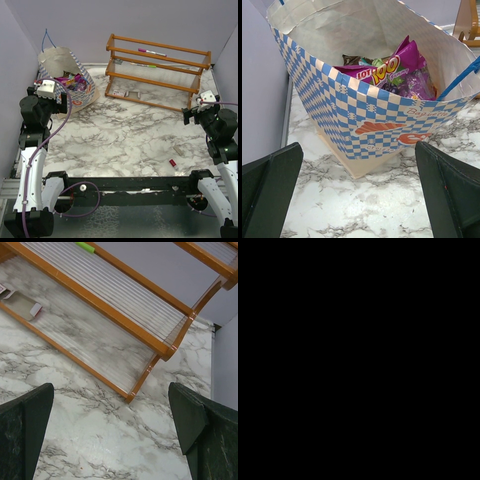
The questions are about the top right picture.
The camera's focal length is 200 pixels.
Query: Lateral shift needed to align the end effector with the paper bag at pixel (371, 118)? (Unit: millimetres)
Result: Right: 12 millimetres.
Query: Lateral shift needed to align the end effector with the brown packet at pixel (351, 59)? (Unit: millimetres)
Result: Left: 29 millimetres.
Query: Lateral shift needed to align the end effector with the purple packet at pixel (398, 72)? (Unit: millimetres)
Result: Right: 53 millimetres.
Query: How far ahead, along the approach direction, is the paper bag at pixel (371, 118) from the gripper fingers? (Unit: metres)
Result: About 0.068 metres.
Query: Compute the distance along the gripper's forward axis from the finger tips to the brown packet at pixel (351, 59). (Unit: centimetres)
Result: About 32.5 centimetres.
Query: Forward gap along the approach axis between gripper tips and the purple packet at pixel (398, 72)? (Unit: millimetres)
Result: About 154 millimetres.
